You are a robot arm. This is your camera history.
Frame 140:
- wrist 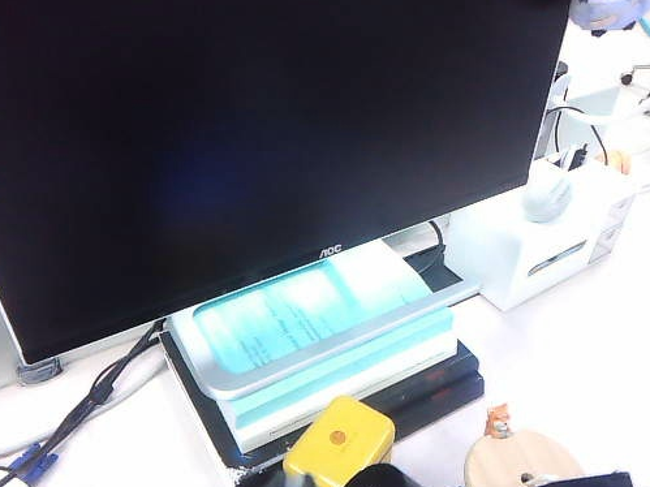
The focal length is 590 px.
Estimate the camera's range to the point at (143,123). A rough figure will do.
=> 16 inches.
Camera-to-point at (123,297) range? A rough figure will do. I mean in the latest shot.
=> 18 inches.
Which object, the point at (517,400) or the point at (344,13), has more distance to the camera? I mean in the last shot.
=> The point at (517,400).
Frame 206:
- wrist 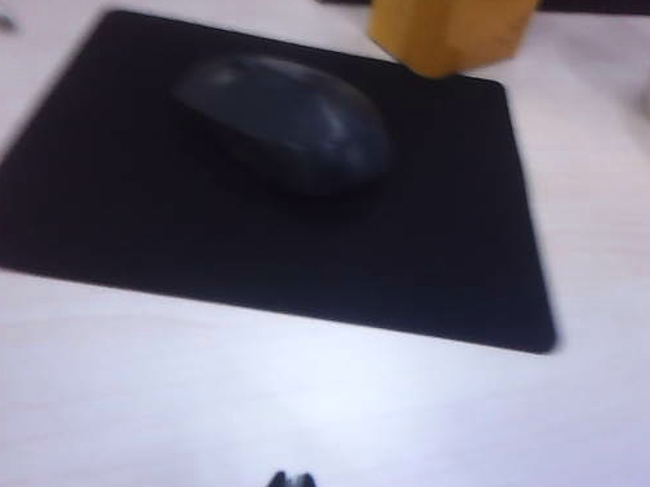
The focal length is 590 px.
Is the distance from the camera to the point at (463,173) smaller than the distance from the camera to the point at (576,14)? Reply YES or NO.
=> YES.
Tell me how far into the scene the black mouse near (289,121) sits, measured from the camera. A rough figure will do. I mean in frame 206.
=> 9 inches.
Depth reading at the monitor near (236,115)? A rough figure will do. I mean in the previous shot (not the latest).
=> 17 inches.
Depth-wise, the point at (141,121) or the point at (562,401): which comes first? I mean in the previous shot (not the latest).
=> The point at (141,121).
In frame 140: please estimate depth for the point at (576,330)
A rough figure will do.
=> 29 inches.
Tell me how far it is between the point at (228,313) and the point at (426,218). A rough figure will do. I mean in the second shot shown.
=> 4 inches.
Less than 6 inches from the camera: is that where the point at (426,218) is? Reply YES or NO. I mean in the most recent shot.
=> NO.
